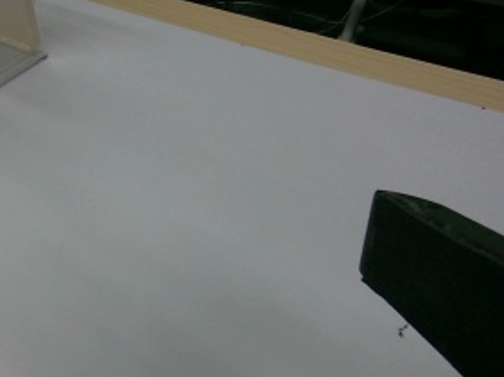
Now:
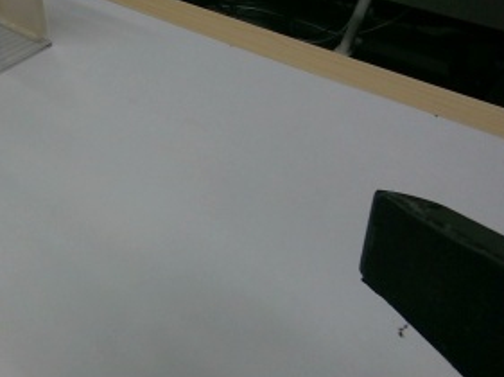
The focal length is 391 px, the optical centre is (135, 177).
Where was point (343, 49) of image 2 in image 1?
[345, 38]
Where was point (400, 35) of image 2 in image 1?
[403, 19]
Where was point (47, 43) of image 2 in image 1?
[42, 56]
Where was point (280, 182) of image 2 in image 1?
[318, 196]
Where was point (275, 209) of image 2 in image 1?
[316, 229]
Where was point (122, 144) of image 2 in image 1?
[134, 163]
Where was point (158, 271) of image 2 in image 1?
[190, 316]
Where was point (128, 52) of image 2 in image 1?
[131, 59]
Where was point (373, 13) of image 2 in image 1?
out of view
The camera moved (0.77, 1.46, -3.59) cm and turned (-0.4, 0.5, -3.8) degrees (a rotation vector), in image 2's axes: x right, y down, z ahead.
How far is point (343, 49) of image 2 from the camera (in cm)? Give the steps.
In image 1: (345, 38)
Lens distortion: small
With the camera's turn undone = (345, 38) rotated by (0.4, -0.5, 3.8) degrees = (350, 50)
Disparity in x = 350 - 343 = 7 px, too small to triangulate
Estimated depth ≈ 150.3 cm
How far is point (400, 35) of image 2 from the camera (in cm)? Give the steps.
In image 1: (403, 19)
Lens distortion: small
With the camera's turn undone = (403, 19) rotated by (0.4, -0.5, 3.8) degrees = (409, 35)
Disparity in x = 409 - 400 = 9 px, too small to triangulate
Estimated depth ≈ 165.8 cm
